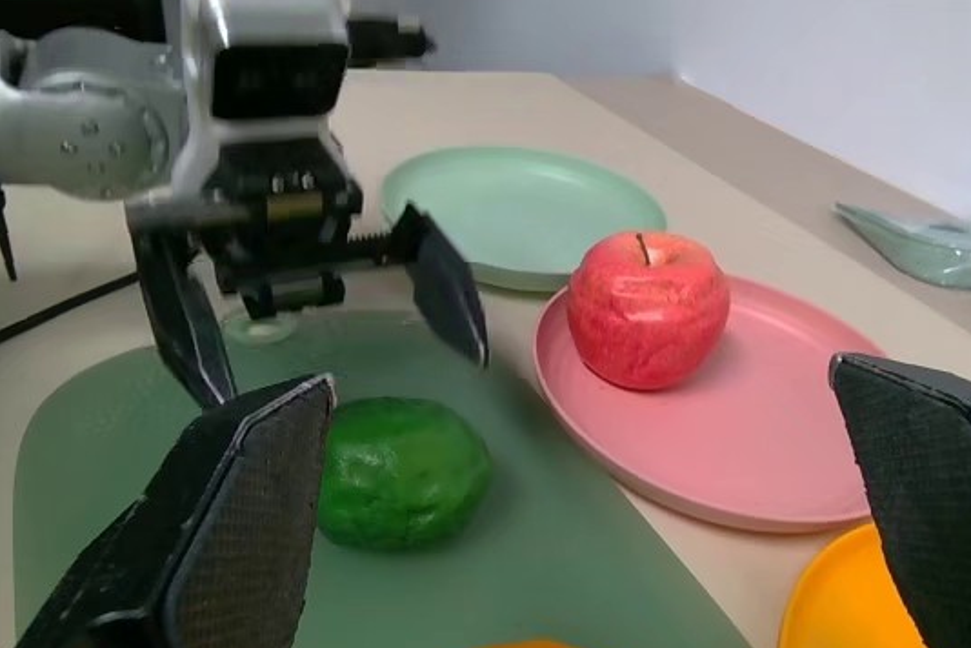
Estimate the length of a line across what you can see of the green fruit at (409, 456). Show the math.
Real size ≈ 4.9 cm
Opposite edges: (398, 548), (416, 401)
Apparent size = √((416 - 398)² + (548 - 401)²) = 148 px
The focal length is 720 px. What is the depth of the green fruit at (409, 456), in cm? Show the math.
Distance = focal length · real size / apparent size = 720 · 4.9 / 148 = 23.8 cm
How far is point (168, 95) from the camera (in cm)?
27.8
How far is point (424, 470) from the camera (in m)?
0.234
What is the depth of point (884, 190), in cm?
65.9
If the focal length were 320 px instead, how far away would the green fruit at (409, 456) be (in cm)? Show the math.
Distance = focal length · real size / apparent size = 320 · 4.9 / 148 = 10.6 cm
